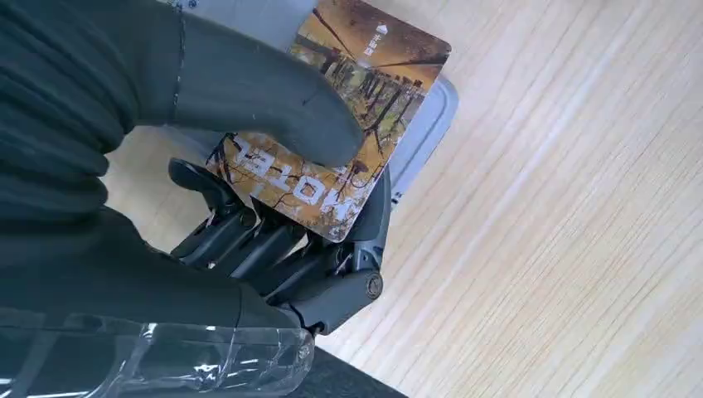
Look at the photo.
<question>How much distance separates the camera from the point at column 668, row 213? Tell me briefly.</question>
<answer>It's about 0.203 metres away.</answer>
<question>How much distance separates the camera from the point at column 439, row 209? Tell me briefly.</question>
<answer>It's about 0.193 metres away.</answer>
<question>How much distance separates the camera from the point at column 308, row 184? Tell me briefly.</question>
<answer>It's about 0.127 metres away.</answer>
